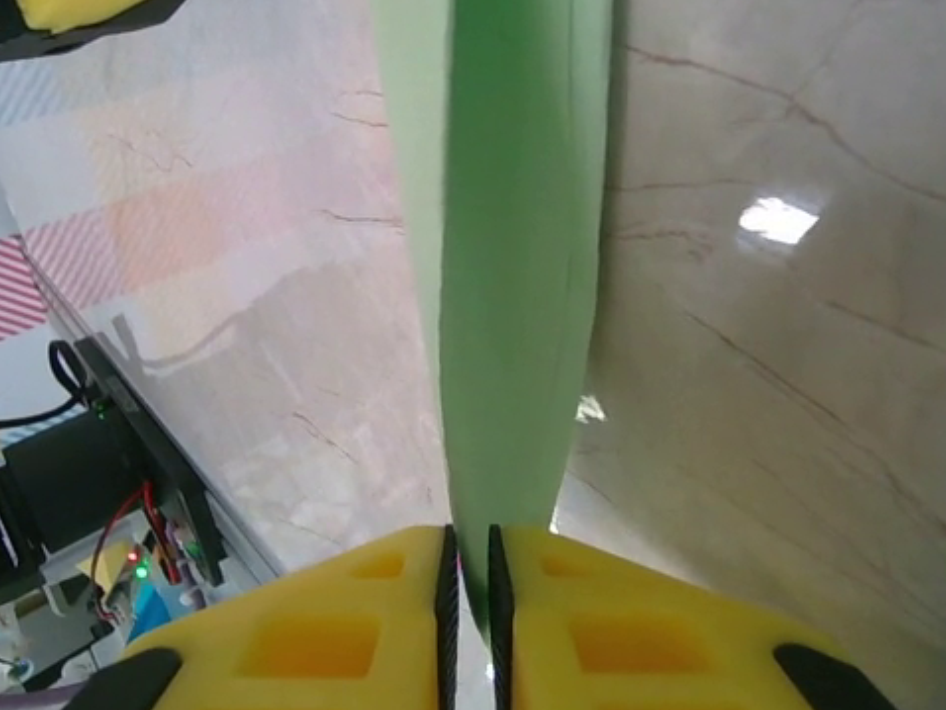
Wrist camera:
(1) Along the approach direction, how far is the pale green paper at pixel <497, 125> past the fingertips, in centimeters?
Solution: Around 0.9 cm to go.
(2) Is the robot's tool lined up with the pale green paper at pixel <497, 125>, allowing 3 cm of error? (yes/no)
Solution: no
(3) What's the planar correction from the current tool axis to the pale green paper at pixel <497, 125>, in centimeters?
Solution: It's 0.2 cm right and 5.1 cm up in the gripper's frame.
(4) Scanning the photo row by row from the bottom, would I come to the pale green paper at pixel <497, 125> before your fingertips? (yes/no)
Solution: No.
